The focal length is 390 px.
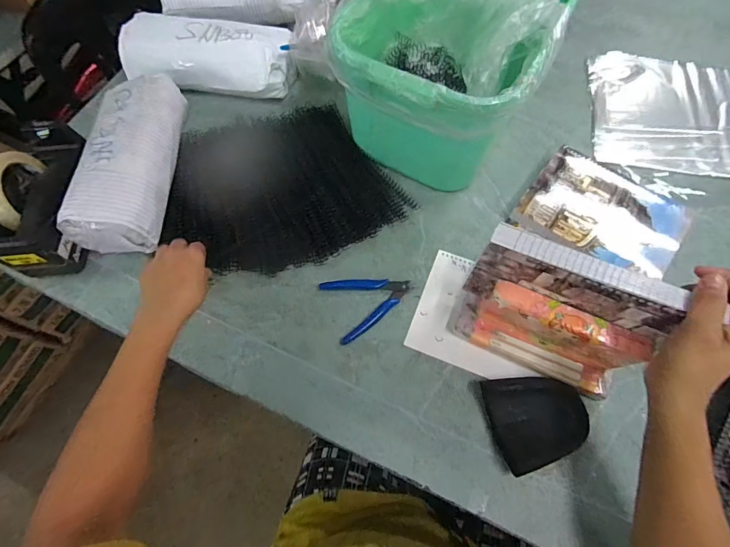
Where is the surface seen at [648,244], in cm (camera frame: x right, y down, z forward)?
(37.6, -3.9, 51.4)

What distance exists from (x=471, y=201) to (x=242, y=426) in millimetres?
1145

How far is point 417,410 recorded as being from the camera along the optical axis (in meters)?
0.47

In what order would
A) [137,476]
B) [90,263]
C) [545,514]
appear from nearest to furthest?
[137,476], [545,514], [90,263]

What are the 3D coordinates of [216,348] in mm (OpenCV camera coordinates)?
(-191, 96, 497)

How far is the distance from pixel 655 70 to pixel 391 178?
20.28 inches

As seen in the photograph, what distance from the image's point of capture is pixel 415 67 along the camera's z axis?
1.964 feet

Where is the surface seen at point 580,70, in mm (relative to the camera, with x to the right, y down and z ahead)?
(384, -361, 687)

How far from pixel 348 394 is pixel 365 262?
0.18 meters

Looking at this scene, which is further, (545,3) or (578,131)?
(578,131)

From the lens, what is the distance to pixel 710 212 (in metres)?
0.57

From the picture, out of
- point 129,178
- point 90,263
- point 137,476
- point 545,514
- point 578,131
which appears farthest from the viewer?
point 578,131

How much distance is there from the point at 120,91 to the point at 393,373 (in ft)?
1.87

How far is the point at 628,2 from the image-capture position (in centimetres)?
76.6

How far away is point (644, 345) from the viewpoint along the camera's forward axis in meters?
0.37

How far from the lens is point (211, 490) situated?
1.27 metres

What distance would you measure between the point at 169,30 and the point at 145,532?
1355 millimetres

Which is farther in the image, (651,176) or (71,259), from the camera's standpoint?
(651,176)

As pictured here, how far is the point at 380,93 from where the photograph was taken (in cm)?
44.0

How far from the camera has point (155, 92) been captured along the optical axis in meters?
0.56

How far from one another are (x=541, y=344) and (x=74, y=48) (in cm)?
122.4

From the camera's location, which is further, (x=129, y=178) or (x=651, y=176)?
(x=651, y=176)

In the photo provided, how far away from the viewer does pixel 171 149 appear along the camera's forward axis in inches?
22.08
